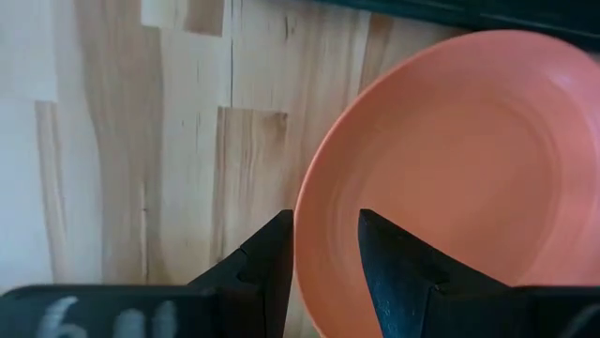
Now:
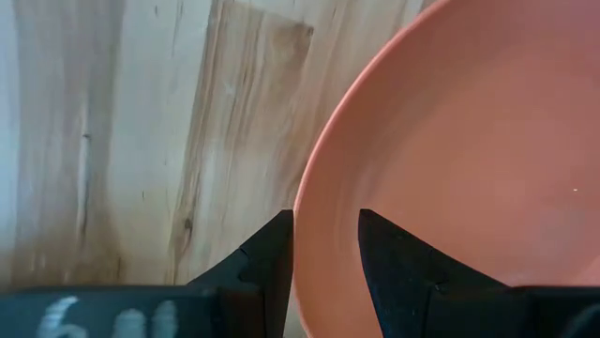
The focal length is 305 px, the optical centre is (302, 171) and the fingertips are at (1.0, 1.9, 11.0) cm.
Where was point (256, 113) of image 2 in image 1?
[257, 177]
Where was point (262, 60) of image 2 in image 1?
[255, 141]
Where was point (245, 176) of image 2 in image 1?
[255, 222]
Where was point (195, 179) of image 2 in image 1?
[221, 231]
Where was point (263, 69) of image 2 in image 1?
[258, 146]
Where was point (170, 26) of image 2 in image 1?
[193, 132]
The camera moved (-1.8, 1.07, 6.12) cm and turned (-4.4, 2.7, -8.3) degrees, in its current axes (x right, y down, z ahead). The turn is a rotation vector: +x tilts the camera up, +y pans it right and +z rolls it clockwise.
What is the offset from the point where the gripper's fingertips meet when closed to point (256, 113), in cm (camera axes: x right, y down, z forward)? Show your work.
Match in image 1: (257, 177)
Lens distortion: small
Without the rotation = (257, 177) rotated by (4.4, -2.7, 8.3) degrees = (243, 146)
Disparity in y = 146 - 113 = 33 px
Pixels from centre = 146 - 171 = -25 px
Depth = (focal length * move down - pixels from centre * move ahead) / disparity = (305 * 1.07 - (-25) * 6.12) / 33 = (326.35 - (-153)) / 33 = 479.35 / 33 = 14.5 cm
Right of the camera = (x - centre x) * depth / focal length = (256 - 302) * 14.5 / 305 = -2.2 cm
Down from the camera = (y - centre y) * depth / focal length = (113 - 171) * 14.5 / 305 = -2.8 cm
Offset = (right, down, depth) - fingertips = (-2.2, -2.8, 14.5) - (1.0, 1.9, 11.0) = (-3.2, -4.7, 3.5) cm
Would closing now pinch that exact spot? no
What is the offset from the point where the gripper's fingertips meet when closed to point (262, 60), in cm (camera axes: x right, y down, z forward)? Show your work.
Match in image 1: (255, 141)
Lens distortion: small
Without the rotation = (255, 141) rotated by (4.4, -2.7, 8.3) degrees = (246, 109)
Disparity in y = 109 - 60 = 49 px
Pixels from centre = 109 - 171 = -62 px
Depth = (focal length * move down - pixels from centre * move ahead) / disparity = (305 * 1.07 - (-62) * 6.12) / 49 = (326.35 - (-379.44)) / 49 = 705.79 / 49 = 14.4 cm
Right of the camera = (x - centre x) * depth / focal length = (262 - 302) * 14.4 / 305 = -1.9 cm
Down from the camera = (y - centre y) * depth / focal length = (60 - 171) * 14.4 / 305 = -5.2 cm
Offset = (right, down, depth) - fingertips = (-1.9, -5.2, 14.4) - (1.0, 1.9, 11.0) = (-2.9, -7.1, 3.4) cm
Would closing now pinch that exact spot? no
